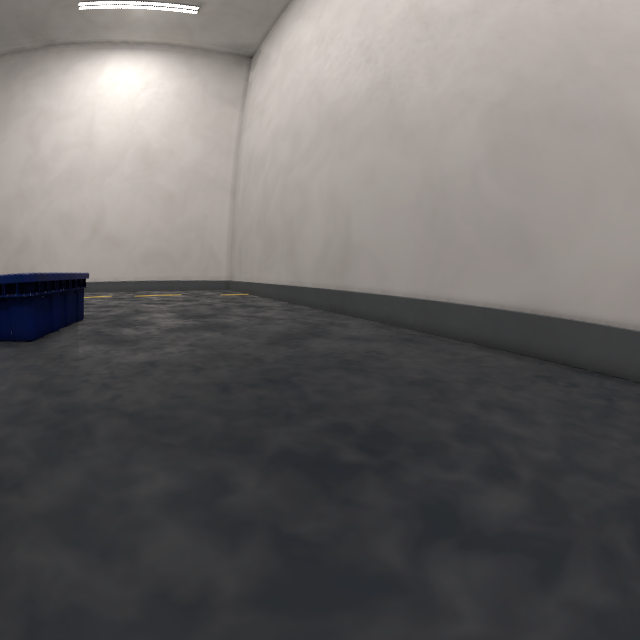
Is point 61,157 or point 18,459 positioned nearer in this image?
point 18,459

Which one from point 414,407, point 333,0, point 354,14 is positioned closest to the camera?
point 414,407

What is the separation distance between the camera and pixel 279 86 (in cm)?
188.4

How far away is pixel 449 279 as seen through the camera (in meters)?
0.81

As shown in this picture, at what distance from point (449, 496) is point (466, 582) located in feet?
0.26

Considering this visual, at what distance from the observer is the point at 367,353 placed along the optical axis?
24.05 inches

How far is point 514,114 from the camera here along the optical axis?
555 mm

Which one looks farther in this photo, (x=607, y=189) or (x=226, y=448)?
(x=607, y=189)

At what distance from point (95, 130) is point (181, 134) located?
920mm

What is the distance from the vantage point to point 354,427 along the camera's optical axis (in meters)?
0.29

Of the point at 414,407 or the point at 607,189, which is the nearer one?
the point at 414,407

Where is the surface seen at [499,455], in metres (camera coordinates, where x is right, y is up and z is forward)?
(0.162, -0.122, 0.226)

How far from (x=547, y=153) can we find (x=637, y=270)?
33.7cm

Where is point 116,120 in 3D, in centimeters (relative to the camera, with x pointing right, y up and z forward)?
(-200.8, 196.9, 211.6)

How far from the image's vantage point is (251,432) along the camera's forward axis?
0.27 m

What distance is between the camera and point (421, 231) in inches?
35.15

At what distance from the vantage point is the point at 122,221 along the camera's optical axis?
2373 mm

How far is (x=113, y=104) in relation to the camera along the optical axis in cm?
205.0

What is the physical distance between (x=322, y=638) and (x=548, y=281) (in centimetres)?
73.5

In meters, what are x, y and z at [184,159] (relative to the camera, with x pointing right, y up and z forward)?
(-1.344, 1.591, 2.563)

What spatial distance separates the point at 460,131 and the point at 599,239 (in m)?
0.50

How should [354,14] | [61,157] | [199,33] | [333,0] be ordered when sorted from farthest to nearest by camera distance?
[199,33], [61,157], [333,0], [354,14]

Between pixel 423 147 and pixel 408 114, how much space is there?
16.6 centimetres
